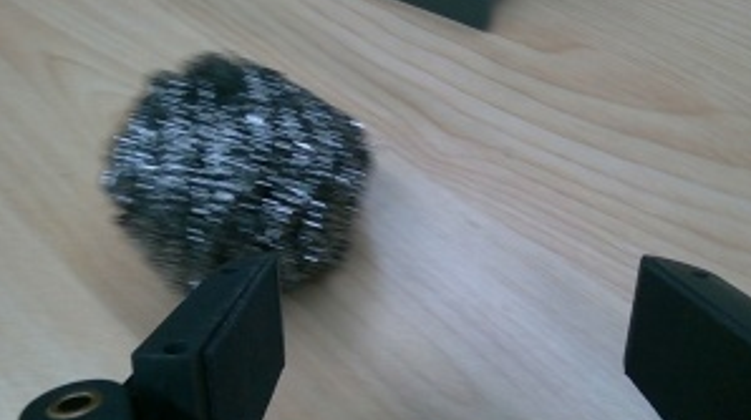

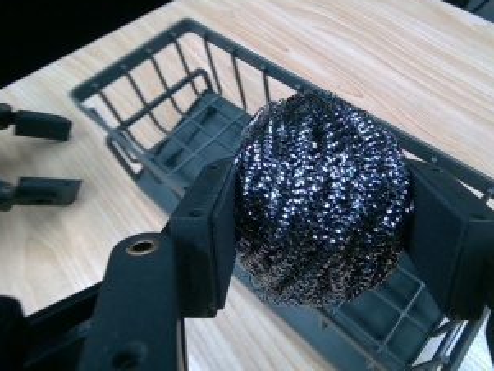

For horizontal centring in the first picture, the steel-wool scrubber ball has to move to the right.
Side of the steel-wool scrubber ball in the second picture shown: right.
